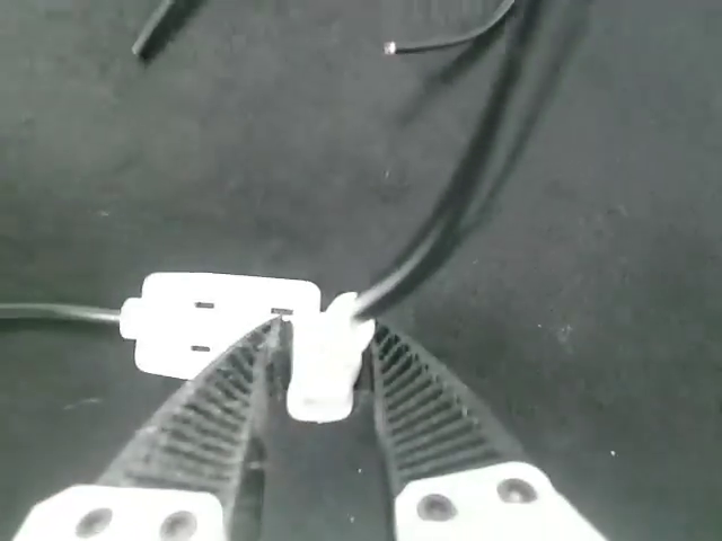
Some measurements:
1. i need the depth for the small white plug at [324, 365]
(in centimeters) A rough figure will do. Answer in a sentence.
The small white plug at [324, 365] sits 12 cm from the camera.
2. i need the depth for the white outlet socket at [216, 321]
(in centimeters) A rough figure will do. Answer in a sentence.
The white outlet socket at [216, 321] sits 15 cm from the camera.
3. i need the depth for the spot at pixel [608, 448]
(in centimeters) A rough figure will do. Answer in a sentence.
The spot at pixel [608, 448] sits 16 cm from the camera.
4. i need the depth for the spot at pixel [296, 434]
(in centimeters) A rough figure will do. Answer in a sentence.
The spot at pixel [296, 434] sits 16 cm from the camera.
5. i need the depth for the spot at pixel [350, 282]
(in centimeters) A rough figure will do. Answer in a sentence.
The spot at pixel [350, 282] sits 16 cm from the camera.
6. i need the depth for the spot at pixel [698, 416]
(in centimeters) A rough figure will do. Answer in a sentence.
The spot at pixel [698, 416] sits 16 cm from the camera.
